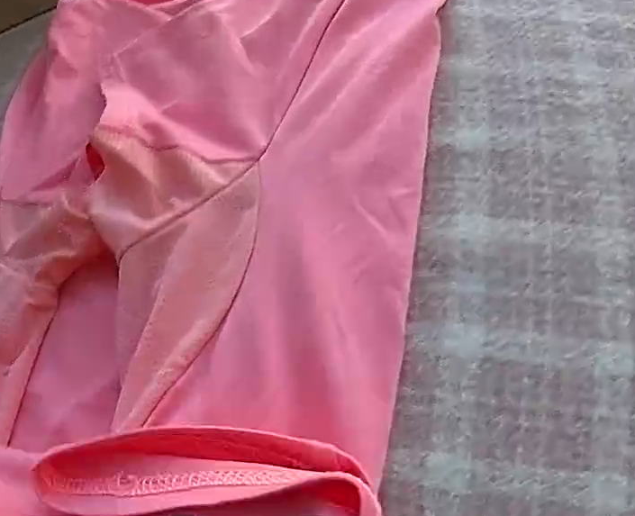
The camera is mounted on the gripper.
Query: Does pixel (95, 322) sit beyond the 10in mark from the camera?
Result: no
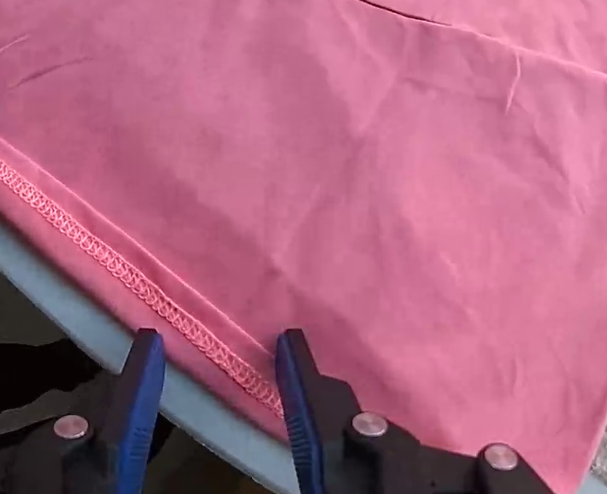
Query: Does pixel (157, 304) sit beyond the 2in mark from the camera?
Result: yes
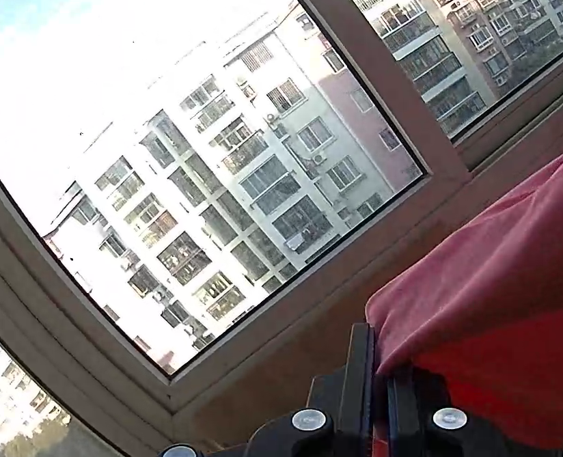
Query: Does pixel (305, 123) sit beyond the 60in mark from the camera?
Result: no
